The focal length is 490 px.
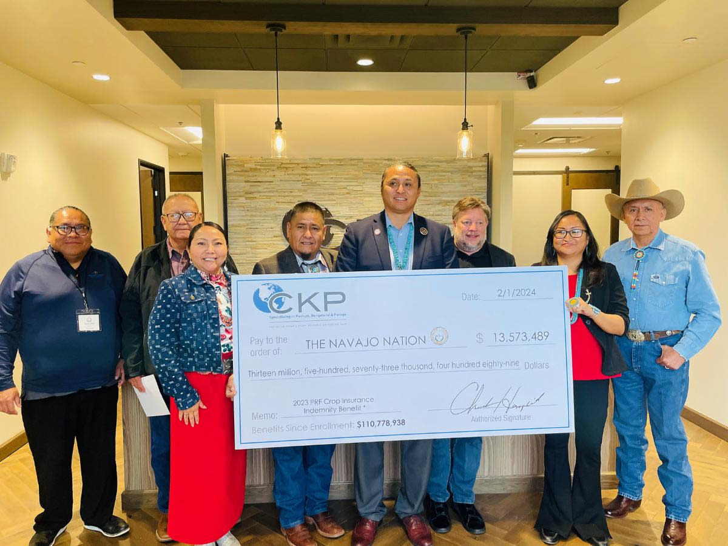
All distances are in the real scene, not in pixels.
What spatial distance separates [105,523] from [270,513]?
2.60ft

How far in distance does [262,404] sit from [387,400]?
523 mm

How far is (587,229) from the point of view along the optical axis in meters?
2.18

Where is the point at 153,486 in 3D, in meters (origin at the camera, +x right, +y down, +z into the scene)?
(-1.14, 1.15, 2.65)

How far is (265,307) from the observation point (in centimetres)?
203

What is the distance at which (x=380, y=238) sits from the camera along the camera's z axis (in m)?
2.28

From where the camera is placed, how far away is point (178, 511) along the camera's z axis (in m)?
2.01

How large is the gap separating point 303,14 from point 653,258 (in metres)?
2.61

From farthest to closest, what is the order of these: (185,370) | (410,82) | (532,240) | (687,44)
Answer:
(532,240), (410,82), (687,44), (185,370)

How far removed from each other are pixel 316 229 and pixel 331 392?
769mm

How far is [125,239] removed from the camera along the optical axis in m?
6.16

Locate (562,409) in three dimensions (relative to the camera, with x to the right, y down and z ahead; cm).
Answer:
(86, 59, 213)

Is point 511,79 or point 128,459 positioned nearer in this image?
point 128,459

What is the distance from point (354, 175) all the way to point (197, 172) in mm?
5425

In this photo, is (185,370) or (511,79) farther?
(511,79)

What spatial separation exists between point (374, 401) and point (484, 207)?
1.13 m

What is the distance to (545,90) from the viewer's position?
4664 millimetres

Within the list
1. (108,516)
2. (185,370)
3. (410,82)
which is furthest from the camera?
(410,82)

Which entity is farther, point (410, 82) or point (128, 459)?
point (410, 82)

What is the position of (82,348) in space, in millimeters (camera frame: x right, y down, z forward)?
(-1269, 340, 2209)

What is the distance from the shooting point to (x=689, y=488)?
2303 mm

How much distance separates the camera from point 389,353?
2.09m

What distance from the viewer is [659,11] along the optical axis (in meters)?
2.89
